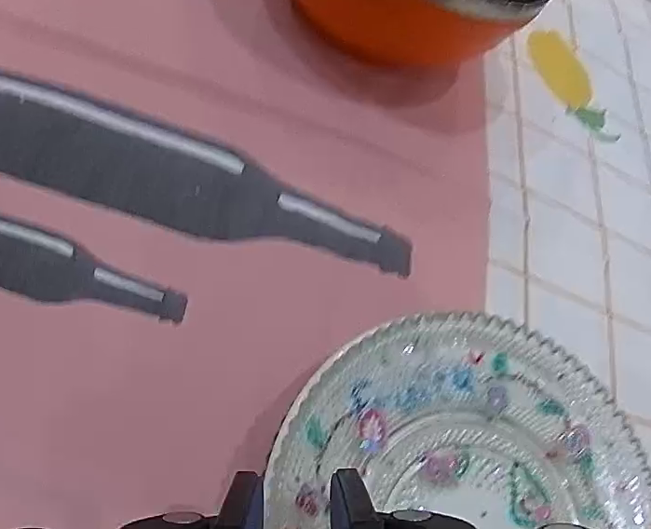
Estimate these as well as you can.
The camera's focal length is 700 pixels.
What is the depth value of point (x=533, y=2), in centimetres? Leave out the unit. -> 28.9
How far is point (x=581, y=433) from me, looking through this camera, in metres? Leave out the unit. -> 0.230
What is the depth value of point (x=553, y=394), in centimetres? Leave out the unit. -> 23.2
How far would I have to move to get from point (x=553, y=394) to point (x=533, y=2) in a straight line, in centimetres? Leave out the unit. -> 17.4
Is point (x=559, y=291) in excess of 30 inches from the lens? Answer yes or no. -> No
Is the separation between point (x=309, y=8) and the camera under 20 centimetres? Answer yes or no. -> No
